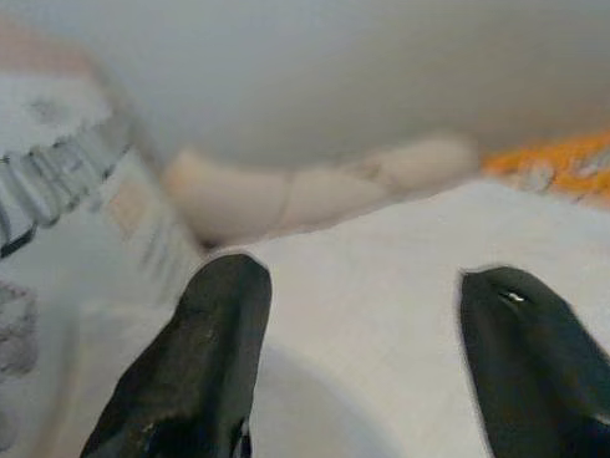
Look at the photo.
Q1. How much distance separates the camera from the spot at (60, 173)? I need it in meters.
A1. Roughly 0.44 meters

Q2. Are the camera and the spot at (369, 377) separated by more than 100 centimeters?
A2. No

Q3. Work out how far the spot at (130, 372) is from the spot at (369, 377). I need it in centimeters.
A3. Roughly 51 centimeters

